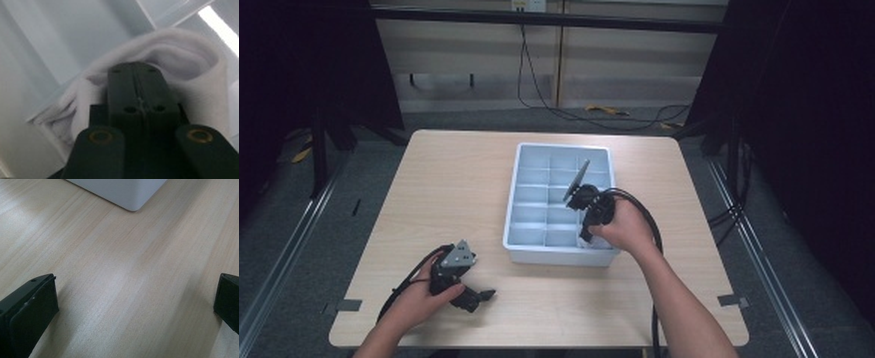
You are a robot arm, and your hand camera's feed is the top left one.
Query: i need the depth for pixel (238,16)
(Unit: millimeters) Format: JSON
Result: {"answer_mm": 152}
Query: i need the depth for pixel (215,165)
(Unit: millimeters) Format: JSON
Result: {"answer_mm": 62}
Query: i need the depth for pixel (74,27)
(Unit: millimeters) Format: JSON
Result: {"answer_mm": 157}
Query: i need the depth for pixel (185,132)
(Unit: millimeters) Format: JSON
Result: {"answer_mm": 74}
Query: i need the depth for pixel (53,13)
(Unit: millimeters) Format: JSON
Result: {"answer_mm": 155}
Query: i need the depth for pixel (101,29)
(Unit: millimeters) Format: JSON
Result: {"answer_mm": 157}
